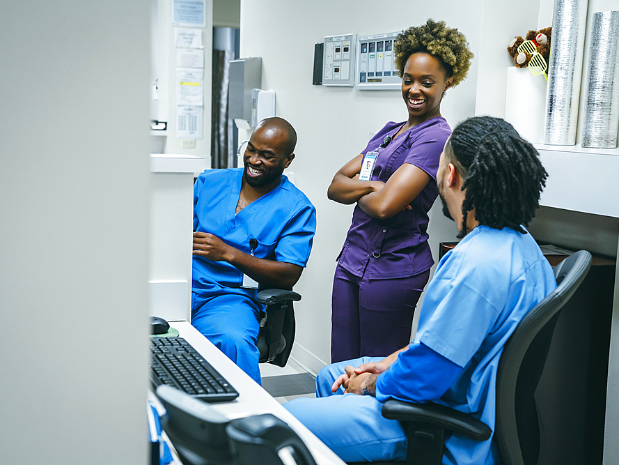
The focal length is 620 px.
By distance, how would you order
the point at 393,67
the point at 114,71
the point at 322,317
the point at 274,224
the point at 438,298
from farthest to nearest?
the point at 322,317 → the point at 393,67 → the point at 274,224 → the point at 438,298 → the point at 114,71

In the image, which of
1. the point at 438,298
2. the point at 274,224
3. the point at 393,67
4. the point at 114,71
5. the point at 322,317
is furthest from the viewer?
the point at 322,317

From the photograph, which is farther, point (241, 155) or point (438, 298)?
point (241, 155)

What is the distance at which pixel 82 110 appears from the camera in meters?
0.48

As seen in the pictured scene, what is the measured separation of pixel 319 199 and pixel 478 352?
6.92ft

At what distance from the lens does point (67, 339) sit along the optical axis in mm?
514

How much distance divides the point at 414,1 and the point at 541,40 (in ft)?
2.45

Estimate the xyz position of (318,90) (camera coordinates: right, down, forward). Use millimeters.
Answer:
(49, -763, 3312)

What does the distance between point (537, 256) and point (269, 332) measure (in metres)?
1.06

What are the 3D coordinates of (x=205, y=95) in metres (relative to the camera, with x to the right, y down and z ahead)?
(-0.95, -1.24, 5.61)

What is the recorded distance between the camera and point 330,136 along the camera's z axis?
321 centimetres

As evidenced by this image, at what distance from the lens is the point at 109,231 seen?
0.50 meters

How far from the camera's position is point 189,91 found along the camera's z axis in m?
5.57

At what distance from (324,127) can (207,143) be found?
271cm

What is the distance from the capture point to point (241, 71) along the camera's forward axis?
13.1ft

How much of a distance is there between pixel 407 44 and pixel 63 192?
1.91 m

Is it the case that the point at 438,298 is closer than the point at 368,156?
Yes

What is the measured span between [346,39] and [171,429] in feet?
8.61

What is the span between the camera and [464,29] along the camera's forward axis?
7.55 ft

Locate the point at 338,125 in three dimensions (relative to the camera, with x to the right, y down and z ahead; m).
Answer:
(0.15, -0.54, 3.14)

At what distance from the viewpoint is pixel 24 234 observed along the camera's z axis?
1.64ft

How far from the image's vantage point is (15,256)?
0.50 metres

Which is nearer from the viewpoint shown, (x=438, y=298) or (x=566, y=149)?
(x=438, y=298)
